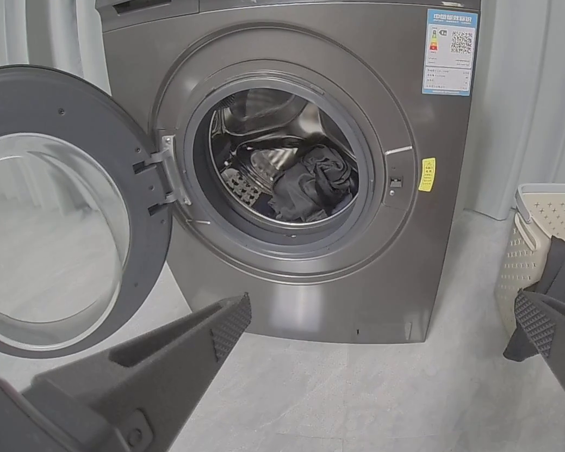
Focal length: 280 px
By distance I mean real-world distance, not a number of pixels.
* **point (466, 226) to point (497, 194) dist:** 17.5 cm
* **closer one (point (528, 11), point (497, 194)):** point (528, 11)
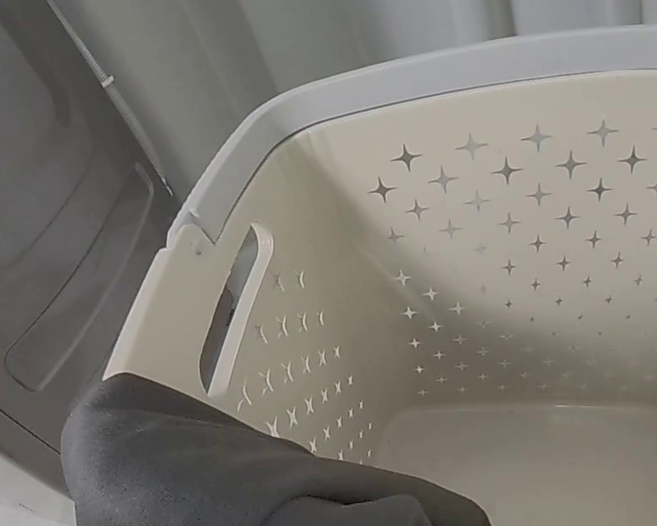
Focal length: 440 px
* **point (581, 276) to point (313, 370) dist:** 20.8 cm
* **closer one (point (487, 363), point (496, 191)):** point (496, 191)
